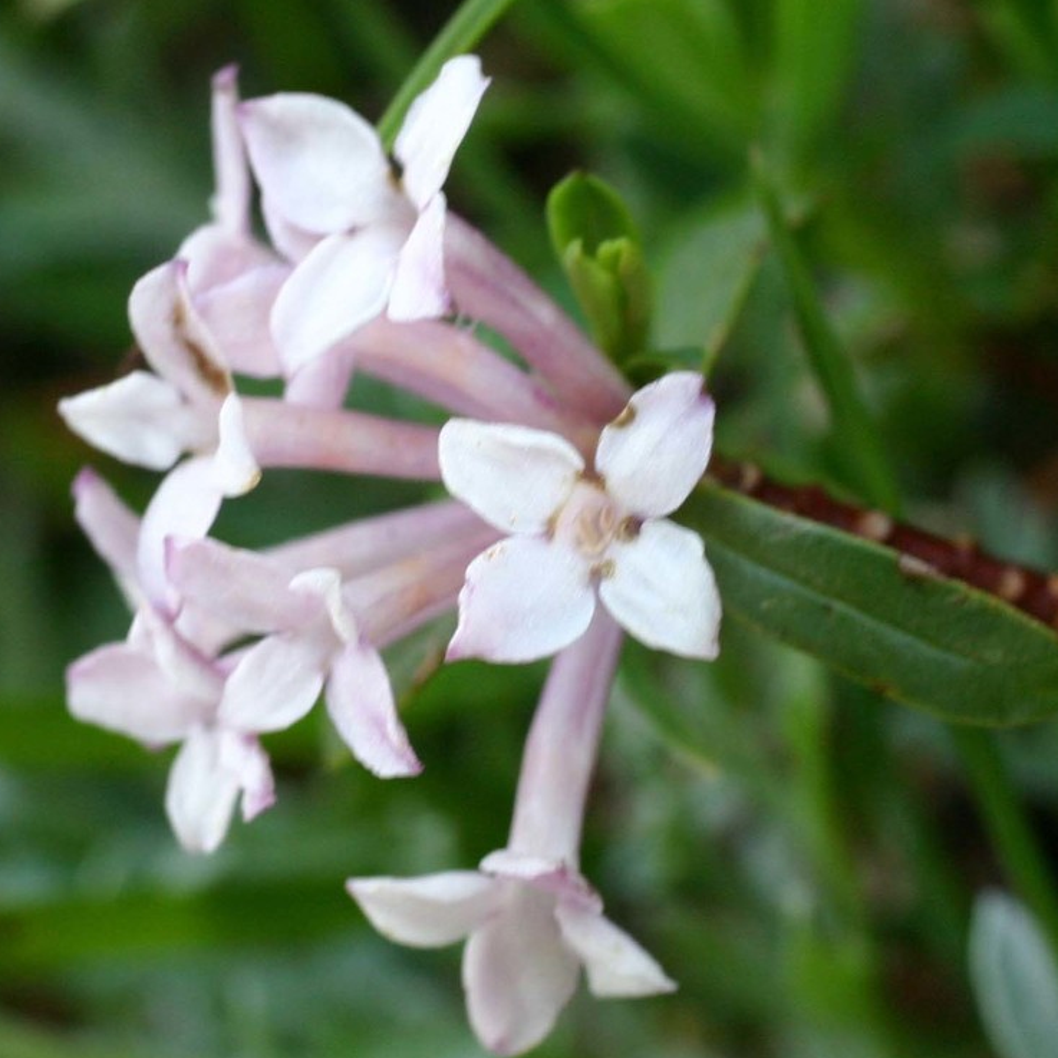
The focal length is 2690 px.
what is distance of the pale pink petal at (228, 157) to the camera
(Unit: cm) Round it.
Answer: 10
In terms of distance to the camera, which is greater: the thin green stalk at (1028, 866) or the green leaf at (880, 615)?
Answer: thin green stalk
